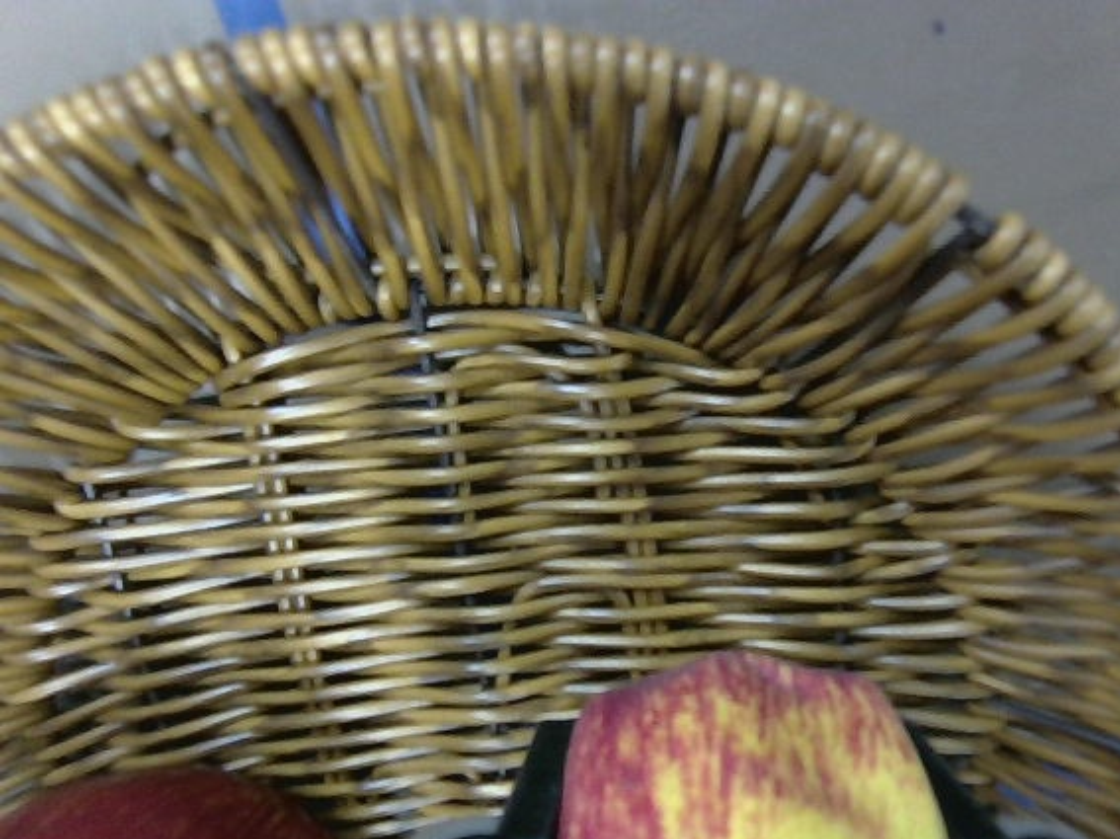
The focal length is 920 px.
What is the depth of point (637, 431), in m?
0.165
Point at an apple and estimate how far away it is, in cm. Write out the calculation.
Position in the image: (747, 798)
Edge pixels: (561, 799), (935, 799)
Apparent span = 935 - 561 = 374 px
Physical span: about 4.8 cm
Distance = focal length * physical span / apparent span = 920 * 4.8 / 374 = 11.8 cm
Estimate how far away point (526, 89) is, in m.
0.116
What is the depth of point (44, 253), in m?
0.130
